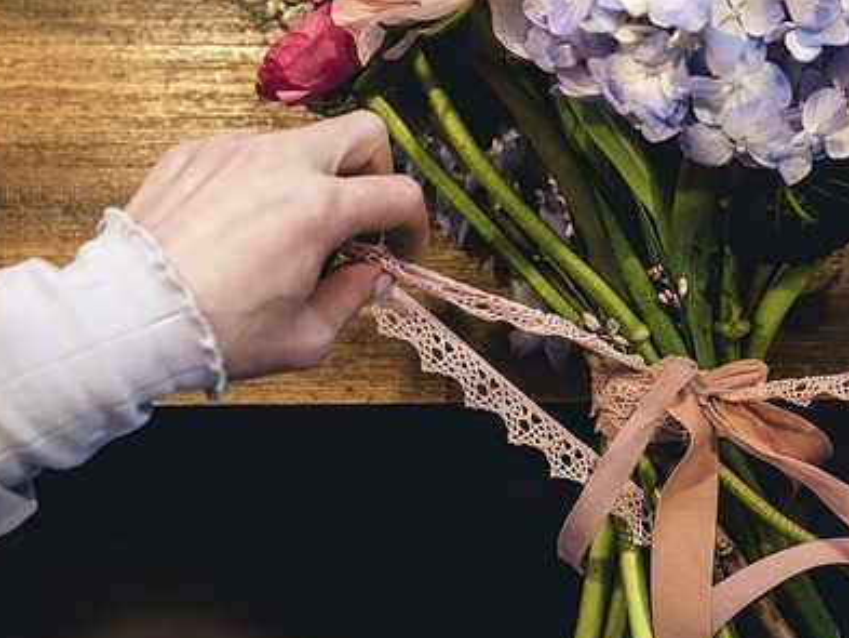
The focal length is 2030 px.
Tell me how wide the green stem located at (526, 213) is. Give it in centimetres. Format: JSON
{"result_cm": 0.8}
